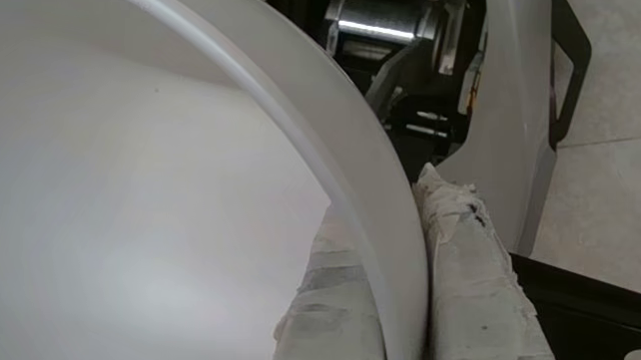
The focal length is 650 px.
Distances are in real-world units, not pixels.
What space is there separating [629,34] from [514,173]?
30.8 centimetres

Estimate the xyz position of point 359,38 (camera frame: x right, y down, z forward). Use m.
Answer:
(0.057, -0.195, 0.908)

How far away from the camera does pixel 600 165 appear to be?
3.601 feet

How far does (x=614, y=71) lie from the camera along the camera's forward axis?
1.032 meters

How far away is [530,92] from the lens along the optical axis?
2.848 feet

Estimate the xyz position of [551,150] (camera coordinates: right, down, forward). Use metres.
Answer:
(0.337, -0.043, 0.922)

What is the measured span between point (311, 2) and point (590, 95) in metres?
0.493

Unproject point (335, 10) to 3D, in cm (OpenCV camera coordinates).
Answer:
(2.3, -23.1, 90.3)

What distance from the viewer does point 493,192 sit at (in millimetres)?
930

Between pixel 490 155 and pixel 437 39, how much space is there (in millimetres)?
181

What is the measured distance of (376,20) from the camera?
892 mm

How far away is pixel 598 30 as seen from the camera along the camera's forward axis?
101.6 centimetres

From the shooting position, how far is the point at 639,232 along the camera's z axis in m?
1.116

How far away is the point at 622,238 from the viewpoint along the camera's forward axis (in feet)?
3.713

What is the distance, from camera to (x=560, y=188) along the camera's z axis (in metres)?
1.139
